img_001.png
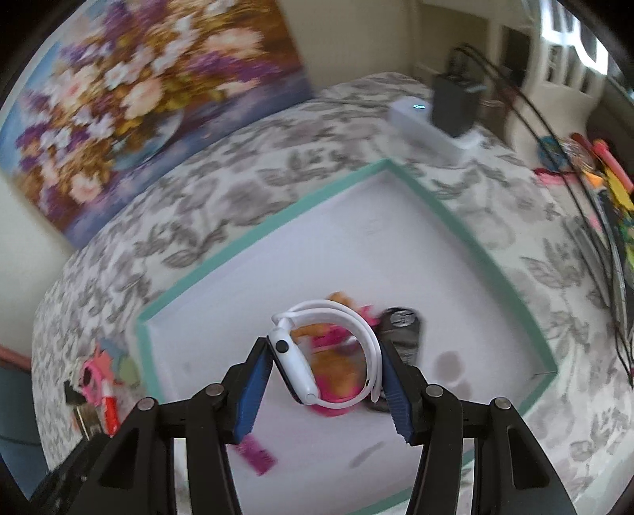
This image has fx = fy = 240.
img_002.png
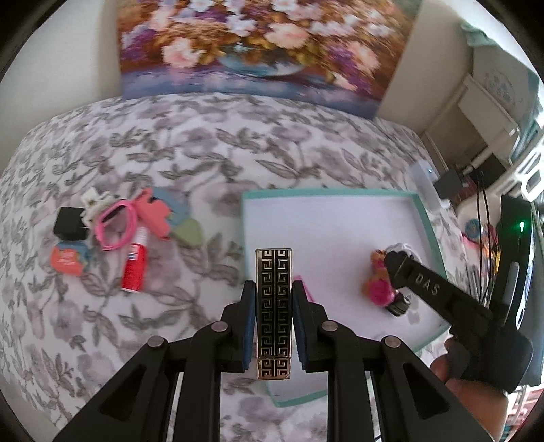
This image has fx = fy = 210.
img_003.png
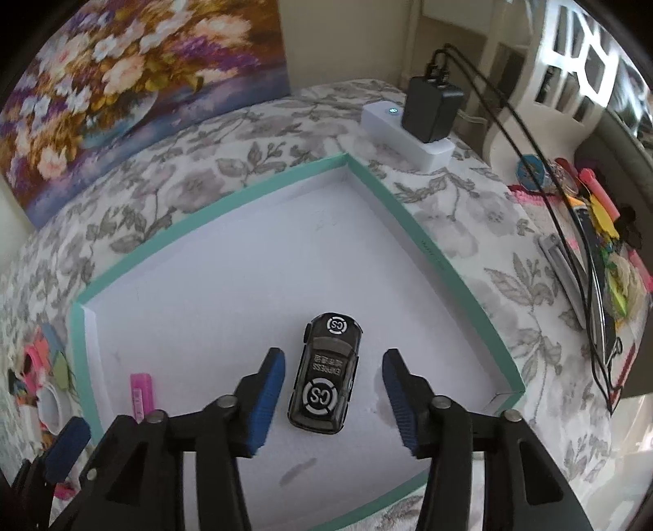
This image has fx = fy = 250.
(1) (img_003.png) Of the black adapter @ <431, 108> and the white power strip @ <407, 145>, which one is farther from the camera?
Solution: The more distant is the white power strip.
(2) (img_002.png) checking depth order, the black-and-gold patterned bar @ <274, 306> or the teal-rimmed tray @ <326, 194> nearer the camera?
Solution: Closer: the black-and-gold patterned bar
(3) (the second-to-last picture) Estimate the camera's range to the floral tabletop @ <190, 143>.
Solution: Around 28.5 centimeters.
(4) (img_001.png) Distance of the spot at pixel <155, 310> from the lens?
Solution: The camera is 19.9 centimeters from the spot at pixel <155, 310>.
